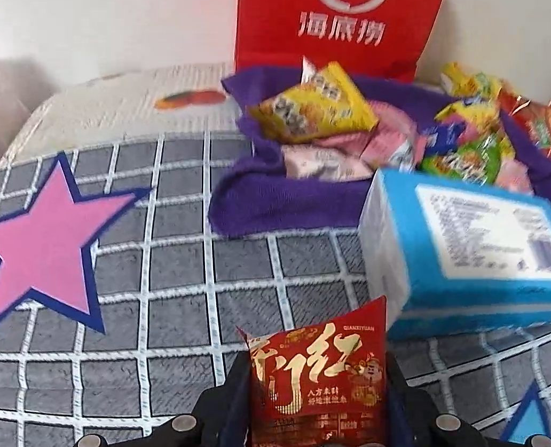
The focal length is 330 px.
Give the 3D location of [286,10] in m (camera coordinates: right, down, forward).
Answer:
(0.005, -0.232, 0.301)

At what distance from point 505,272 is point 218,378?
167 millimetres

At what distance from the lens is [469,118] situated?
289mm

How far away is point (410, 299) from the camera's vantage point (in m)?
0.142

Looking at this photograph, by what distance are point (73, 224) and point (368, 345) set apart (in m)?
0.232

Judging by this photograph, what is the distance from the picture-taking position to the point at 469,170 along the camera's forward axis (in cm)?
25.5

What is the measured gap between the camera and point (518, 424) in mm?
135

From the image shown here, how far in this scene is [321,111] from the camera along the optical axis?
9.09 inches

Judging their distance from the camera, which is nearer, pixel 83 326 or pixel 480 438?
pixel 480 438

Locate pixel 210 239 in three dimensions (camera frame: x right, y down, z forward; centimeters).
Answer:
(-4.4, 1.0, 21.8)

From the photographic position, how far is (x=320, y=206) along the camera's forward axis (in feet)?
0.712

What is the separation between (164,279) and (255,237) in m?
0.067

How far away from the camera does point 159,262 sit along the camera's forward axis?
20.4 cm

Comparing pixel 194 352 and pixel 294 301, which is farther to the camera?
pixel 294 301

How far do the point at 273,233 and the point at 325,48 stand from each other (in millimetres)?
246

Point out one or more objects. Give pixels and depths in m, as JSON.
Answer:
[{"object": "blue box", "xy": [475, 248], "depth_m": 0.154}, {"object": "checked bedspread", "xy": [117, 312], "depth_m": 0.178}, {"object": "red packet", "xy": [318, 390], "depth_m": 0.084}]

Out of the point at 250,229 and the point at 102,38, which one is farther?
the point at 102,38

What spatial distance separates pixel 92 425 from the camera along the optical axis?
0.130 meters
